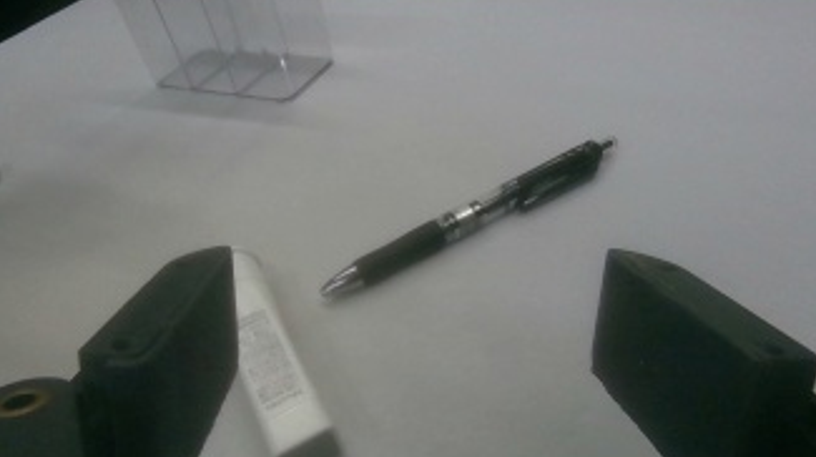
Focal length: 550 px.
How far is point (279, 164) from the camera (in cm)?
29.8
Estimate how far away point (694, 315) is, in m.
0.074
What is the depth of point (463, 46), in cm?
36.1
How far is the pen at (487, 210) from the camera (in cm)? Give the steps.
Actual size ≈ 13.8 cm
Edges: (321, 293), (600, 154)
Apparent size = √((600 − 321)² + (293 − 154)²) = 312 px
Depth = focal length × actual size / apparent size = 550 × 13.8 / 312 = 24.3 cm
